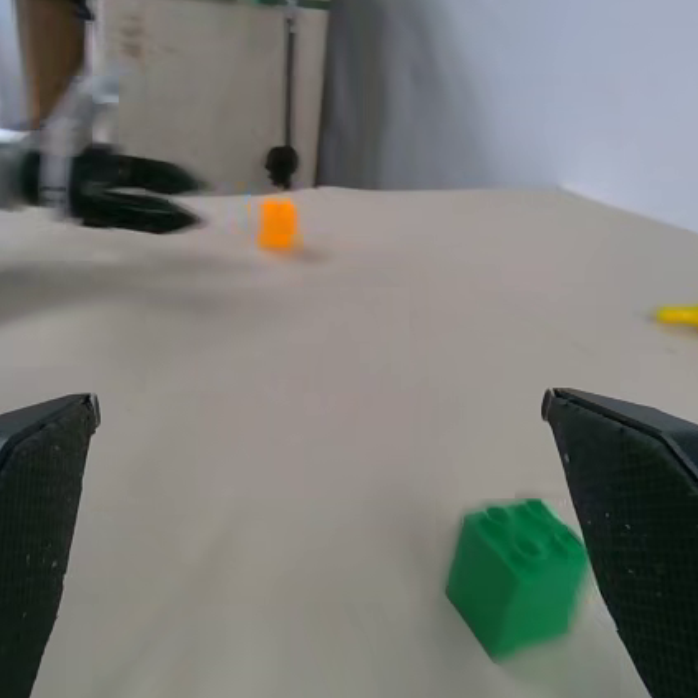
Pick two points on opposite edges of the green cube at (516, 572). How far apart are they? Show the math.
Physical span: about 5.2 cm
Edge pixels: (489, 505), (545, 643)
Span in the image = sqrt((545 - 489)^2 + (643 - 505)^2) = 149 px
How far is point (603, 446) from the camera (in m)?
0.087
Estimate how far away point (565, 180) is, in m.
0.926
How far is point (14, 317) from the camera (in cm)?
43.6
